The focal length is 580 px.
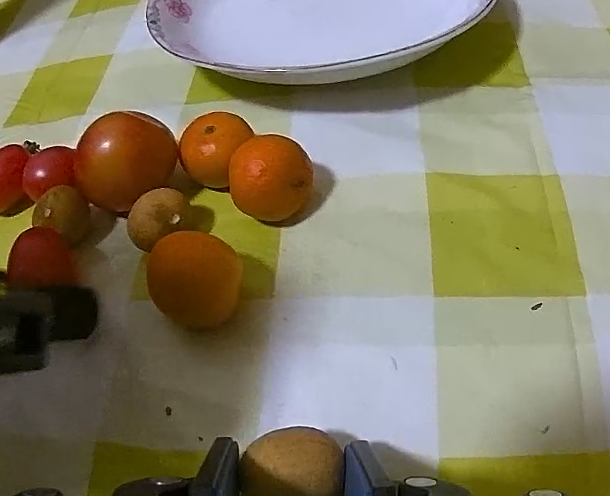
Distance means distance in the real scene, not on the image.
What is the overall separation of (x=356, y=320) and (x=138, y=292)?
0.084 meters

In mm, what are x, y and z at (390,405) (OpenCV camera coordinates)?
(27, 49, 175)

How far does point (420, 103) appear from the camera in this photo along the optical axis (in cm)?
25.4

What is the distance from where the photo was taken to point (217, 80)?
28.6 cm

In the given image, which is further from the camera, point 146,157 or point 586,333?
point 146,157

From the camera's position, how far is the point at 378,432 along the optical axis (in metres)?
0.170

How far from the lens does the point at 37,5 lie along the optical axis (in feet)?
1.251

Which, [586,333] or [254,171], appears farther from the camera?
[254,171]

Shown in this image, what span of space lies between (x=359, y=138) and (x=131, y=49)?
0.162m

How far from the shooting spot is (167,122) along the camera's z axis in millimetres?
272

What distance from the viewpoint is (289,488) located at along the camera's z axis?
127 millimetres

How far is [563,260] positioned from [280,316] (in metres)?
0.105

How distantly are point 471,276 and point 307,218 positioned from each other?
0.219 ft

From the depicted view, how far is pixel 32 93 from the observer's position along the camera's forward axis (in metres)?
0.309

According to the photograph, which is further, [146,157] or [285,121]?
[285,121]

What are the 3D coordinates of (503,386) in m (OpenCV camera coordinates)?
(0.064, 0.043, 0.173)

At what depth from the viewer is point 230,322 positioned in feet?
0.660

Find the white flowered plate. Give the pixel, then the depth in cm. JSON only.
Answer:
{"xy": [322, 8], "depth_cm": 30.2}
